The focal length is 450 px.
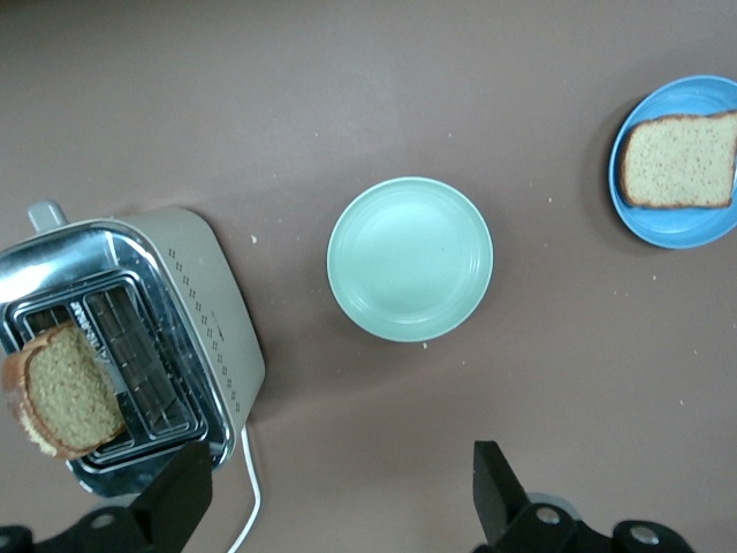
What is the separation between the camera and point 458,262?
551 mm

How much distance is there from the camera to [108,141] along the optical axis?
506mm

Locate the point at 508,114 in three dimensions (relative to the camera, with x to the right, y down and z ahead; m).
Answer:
(0.160, -0.196, 0.523)

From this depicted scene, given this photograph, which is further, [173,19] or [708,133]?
[708,133]

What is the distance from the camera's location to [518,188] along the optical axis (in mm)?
543

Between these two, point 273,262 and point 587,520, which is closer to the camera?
point 273,262

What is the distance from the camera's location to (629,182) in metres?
0.525

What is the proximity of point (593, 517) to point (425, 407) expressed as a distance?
31.8cm

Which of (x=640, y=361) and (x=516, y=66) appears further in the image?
(x=640, y=361)

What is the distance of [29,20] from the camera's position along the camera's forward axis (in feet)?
1.561

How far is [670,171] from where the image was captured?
20.64 inches

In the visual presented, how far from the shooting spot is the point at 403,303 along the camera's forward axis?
561 millimetres

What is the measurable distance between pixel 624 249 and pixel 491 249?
7.34 inches

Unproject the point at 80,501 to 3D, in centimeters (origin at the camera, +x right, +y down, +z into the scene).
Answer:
(-40.1, 30.2, 60.6)

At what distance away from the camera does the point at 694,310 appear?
591mm

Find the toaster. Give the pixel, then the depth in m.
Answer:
(127, 346), 0.391 m

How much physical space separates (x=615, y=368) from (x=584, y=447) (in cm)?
12.4

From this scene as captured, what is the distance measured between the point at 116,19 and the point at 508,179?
1.556 ft
